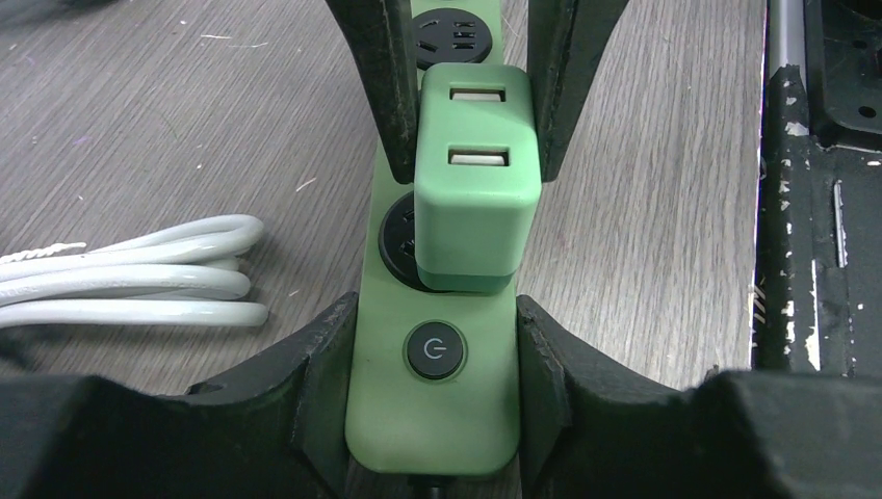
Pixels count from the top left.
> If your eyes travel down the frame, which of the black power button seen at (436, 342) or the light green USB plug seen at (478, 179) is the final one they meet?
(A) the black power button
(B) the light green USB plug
A
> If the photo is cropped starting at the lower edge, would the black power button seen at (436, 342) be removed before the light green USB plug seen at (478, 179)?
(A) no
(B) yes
B
